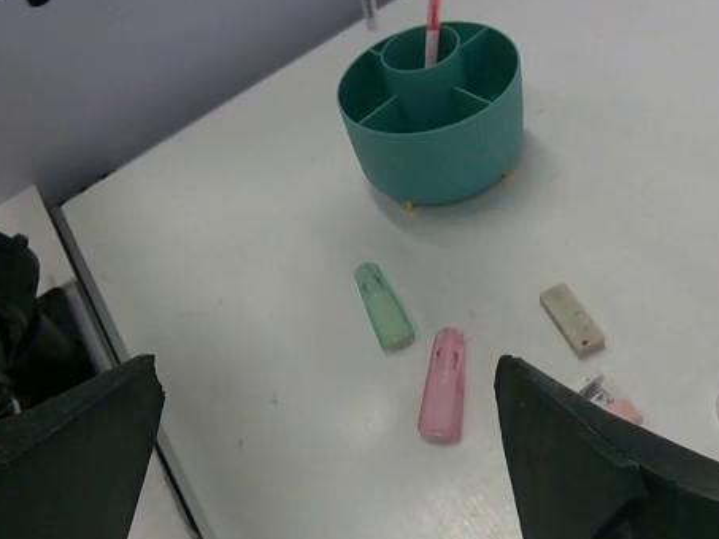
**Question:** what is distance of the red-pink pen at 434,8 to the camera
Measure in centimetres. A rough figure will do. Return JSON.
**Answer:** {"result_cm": 49}

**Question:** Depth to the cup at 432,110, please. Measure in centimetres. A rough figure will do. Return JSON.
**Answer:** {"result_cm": 50}

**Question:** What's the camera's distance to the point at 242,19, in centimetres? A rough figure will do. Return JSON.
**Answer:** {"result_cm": 75}

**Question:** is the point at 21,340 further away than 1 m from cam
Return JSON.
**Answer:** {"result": false}

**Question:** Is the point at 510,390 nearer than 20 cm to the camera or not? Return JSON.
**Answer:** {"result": true}

